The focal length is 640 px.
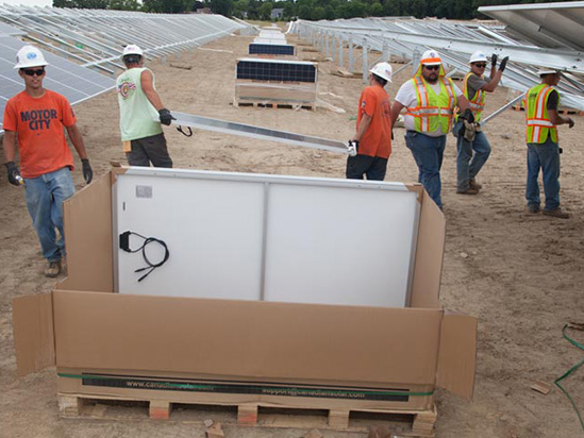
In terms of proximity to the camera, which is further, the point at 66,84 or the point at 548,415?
the point at 66,84

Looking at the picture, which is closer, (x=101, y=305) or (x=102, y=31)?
(x=101, y=305)

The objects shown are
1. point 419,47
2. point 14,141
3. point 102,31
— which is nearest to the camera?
point 14,141

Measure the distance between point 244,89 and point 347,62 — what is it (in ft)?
45.0

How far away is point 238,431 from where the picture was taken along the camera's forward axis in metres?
3.67

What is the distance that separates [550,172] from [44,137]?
19.3ft

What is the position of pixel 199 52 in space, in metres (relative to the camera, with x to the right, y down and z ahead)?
(-4.14, -7.43, 28.51)

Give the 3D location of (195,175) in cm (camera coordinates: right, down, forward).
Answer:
(-65, -29, 429)

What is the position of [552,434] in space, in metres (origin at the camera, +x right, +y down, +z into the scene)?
(1.55, 1.29, 3.86)

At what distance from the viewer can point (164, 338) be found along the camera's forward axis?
11.7 ft

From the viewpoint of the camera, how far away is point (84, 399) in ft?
12.3

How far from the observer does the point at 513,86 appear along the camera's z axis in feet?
34.9

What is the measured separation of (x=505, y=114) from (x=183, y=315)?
14404 mm

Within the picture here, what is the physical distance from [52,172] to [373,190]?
8.66 feet

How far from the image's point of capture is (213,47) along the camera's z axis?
108 ft

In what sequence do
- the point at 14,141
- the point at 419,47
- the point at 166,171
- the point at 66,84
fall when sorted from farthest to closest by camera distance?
the point at 419,47 → the point at 66,84 → the point at 14,141 → the point at 166,171

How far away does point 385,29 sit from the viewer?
18053 millimetres

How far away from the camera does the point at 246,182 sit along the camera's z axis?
430 cm

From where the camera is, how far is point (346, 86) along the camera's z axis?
64.8 feet

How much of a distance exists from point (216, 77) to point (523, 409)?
694 inches

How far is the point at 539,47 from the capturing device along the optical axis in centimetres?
762

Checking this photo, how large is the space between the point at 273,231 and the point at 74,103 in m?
5.02

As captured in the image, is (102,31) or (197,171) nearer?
(197,171)
